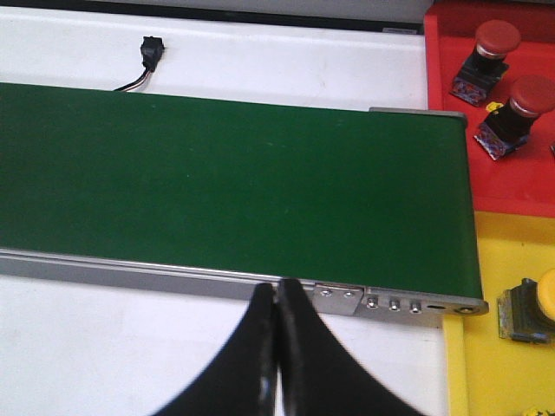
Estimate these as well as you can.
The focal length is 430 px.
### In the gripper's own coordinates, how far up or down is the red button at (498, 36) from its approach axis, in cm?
The up/down move of the end effector in its own frame that lines it up with the red button at (498, 36) is 7.1 cm up.

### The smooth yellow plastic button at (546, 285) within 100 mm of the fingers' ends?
Nope.

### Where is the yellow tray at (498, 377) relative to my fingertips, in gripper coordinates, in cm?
Shift 16.2 cm right, 16.6 cm down and 15.6 cm forward.

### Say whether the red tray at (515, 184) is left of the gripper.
Nope.

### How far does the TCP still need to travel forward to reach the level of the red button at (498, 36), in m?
About 0.308 m.

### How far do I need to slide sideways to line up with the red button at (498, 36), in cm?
19.1 cm right, more or less.

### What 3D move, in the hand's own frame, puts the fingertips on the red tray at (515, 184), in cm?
Using the gripper's own axes, the move from the fingertips to the red tray at (515, 184) is 21.5 cm right, 5.6 cm down and 27.8 cm forward.

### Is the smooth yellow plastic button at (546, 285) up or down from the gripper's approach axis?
It's down in the gripper's frame.

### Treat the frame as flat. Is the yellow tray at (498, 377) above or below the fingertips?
In the frame, the yellow tray at (498, 377) is below the fingertips.

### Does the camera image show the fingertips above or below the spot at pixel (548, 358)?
In the camera image, the fingertips are above the spot at pixel (548, 358).

